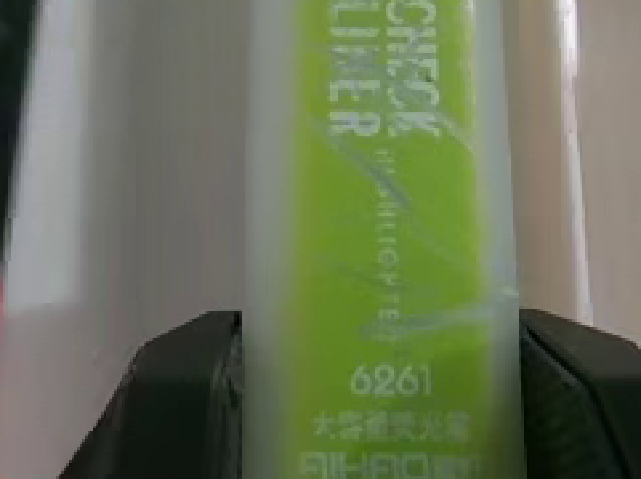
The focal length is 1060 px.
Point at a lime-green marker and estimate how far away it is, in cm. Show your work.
Pixel: (389, 102)
Edge pixels: (251, 113), (506, 113)
Span in pixels = 506 − 251 = 255 px
Actual span ≈ 2.4 cm
Depth = focal length × actual span / span in pixels = 1060 × 2.4 / 255 = 10.0 cm
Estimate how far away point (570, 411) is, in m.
0.081
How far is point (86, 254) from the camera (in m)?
0.131
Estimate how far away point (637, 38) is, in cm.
14.5
